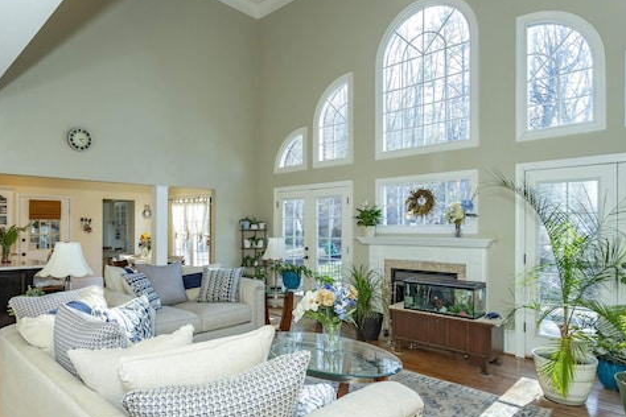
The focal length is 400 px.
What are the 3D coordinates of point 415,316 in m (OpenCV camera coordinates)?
(1.10, 1.17, 4.32)

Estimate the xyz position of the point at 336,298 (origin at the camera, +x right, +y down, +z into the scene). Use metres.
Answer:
(0.16, 0.65, 2.82)

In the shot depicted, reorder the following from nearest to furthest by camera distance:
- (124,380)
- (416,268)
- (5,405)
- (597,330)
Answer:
(124,380), (5,405), (597,330), (416,268)

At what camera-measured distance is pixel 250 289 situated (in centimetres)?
455

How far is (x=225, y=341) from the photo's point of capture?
4.96 feet

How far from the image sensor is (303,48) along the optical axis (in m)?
6.70

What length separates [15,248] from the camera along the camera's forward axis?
7.76 metres

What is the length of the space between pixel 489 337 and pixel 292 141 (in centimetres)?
430

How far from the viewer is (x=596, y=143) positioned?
3.98 m

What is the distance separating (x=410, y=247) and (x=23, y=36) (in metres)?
4.33

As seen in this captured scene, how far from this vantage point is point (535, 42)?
4503 mm

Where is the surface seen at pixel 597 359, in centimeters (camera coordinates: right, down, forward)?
(245, 131, 351)

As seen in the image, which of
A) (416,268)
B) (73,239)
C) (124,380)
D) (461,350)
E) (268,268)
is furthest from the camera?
(73,239)

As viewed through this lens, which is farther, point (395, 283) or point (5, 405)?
point (395, 283)

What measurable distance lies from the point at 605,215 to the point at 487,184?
1115 millimetres

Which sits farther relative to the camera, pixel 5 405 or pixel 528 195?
pixel 528 195

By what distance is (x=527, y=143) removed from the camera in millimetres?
4377

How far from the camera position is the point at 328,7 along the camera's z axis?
6.42m

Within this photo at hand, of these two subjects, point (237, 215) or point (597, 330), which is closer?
point (597, 330)

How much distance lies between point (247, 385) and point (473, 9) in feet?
16.7

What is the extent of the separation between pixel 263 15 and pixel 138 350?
7138mm

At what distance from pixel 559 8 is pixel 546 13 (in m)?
0.11

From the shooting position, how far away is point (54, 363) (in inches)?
69.4
